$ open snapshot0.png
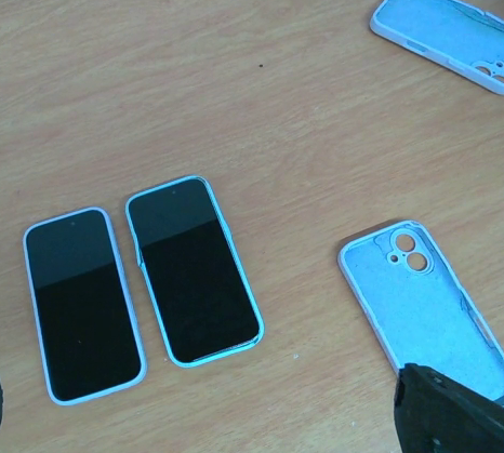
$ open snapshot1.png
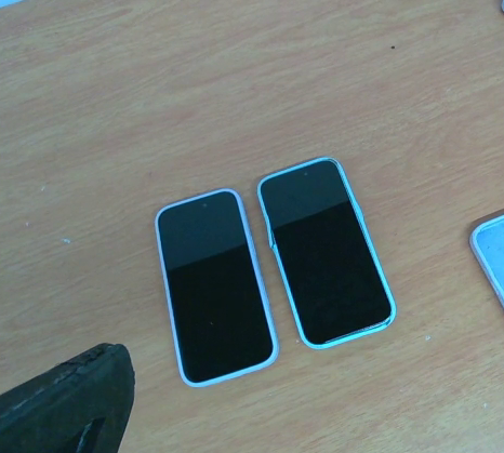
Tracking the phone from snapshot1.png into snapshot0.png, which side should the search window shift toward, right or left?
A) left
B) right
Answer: A)
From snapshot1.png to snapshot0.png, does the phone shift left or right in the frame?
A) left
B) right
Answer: A)
